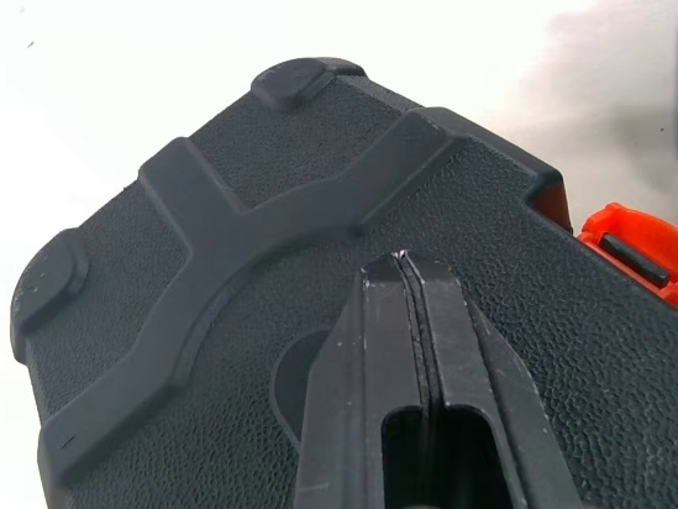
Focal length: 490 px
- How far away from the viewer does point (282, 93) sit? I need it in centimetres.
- 14.8cm
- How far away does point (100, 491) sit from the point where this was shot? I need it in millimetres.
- 108mm
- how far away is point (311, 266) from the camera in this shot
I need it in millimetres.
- 114mm
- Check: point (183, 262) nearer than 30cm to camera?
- yes
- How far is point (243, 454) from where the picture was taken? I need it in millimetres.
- 98mm
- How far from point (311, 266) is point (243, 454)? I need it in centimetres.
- 4.2cm
